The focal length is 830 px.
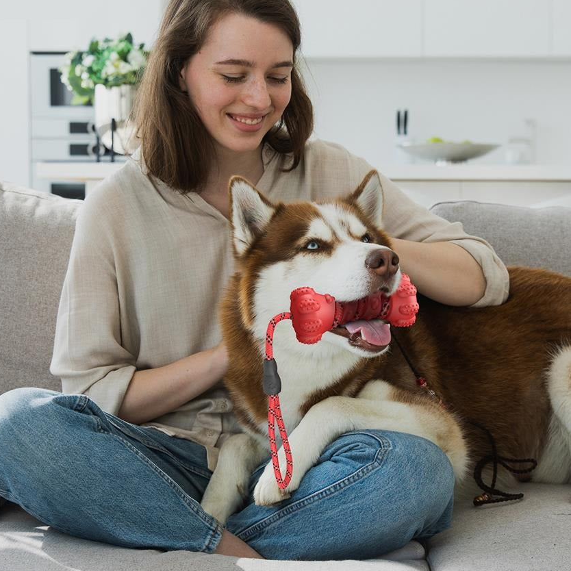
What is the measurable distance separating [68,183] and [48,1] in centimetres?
122

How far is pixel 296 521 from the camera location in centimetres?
140

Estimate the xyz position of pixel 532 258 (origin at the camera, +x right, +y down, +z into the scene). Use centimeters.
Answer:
(61, -7, 204)

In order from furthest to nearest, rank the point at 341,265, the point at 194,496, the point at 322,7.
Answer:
1. the point at 322,7
2. the point at 194,496
3. the point at 341,265

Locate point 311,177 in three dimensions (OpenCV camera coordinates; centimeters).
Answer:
(6, -25, 189)

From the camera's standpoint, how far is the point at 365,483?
4.44 feet

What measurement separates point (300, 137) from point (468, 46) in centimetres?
410

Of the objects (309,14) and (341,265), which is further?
(309,14)

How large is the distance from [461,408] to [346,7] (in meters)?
4.38

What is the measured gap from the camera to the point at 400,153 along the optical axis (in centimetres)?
591

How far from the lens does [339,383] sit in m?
1.54

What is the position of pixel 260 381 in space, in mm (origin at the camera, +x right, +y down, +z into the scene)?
(-47, 180, 1555)

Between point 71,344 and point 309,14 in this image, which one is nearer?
point 71,344

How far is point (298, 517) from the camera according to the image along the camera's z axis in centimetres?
139

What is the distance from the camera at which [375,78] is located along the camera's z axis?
5.91 meters

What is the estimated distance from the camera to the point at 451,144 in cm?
468

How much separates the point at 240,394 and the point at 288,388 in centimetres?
11

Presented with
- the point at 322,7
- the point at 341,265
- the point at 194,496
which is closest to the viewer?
the point at 341,265

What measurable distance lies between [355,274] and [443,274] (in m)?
0.43

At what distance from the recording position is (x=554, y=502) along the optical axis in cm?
160

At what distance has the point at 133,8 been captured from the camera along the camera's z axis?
547 cm

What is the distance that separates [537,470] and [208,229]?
0.86m

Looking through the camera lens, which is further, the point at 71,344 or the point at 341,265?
the point at 71,344
